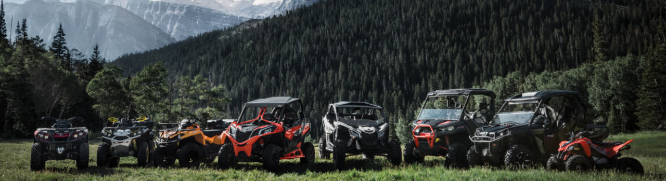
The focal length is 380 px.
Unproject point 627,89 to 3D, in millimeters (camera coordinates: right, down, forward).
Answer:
(52035, -92, 67000)

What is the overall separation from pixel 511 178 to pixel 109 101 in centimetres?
5475

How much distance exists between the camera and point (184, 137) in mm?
14469

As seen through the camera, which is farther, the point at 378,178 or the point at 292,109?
the point at 292,109

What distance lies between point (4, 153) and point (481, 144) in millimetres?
23242

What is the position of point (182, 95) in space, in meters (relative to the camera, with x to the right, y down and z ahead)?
(-22.18, 0.69, 55.97)

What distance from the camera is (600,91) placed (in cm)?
6744

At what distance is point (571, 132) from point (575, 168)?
10.9 ft

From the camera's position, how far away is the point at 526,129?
11.9 m

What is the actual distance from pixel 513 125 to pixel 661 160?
7990 mm

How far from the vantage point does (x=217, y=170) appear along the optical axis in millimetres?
12656

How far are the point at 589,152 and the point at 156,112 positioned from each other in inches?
2260

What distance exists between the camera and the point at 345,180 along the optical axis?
33.9 ft

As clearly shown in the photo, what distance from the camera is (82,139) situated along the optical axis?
41.2ft

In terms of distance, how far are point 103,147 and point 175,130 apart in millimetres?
2427

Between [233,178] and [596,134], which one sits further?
[596,134]

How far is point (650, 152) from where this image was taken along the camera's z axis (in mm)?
25594

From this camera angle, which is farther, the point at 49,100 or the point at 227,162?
the point at 49,100

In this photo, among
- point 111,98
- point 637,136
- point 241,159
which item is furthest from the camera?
point 111,98

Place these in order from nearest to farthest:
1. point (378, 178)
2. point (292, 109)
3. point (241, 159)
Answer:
point (378, 178) → point (241, 159) → point (292, 109)

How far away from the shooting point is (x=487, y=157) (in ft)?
38.5

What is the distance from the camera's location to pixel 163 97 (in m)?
56.4

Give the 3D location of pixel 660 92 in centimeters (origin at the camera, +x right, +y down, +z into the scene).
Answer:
(4909, 31, 5688)
